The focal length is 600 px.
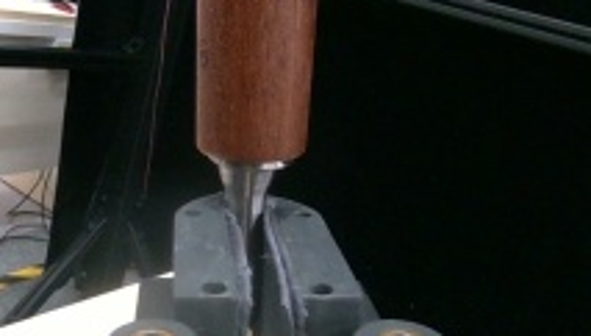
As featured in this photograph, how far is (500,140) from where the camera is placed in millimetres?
1190

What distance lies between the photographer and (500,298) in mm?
1221

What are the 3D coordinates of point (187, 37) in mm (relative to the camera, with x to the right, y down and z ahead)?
(-254, -302, 1398)

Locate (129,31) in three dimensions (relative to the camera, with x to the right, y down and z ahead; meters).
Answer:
(-0.390, -0.318, 1.385)

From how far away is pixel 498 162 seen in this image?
1195 millimetres

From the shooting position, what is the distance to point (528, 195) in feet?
3.88

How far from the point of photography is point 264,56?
9.1 centimetres

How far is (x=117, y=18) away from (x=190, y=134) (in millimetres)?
316

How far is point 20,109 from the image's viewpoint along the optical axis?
5.377 ft

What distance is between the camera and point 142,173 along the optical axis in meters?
1.50

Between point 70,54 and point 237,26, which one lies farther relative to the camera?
point 70,54

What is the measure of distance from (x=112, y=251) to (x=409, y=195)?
783 mm

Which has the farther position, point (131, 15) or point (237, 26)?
point (131, 15)

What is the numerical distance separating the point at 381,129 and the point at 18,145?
106.0cm

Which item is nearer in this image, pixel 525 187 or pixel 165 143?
pixel 525 187

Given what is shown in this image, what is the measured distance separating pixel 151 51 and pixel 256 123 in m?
1.39

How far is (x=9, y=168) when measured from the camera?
5.498 ft
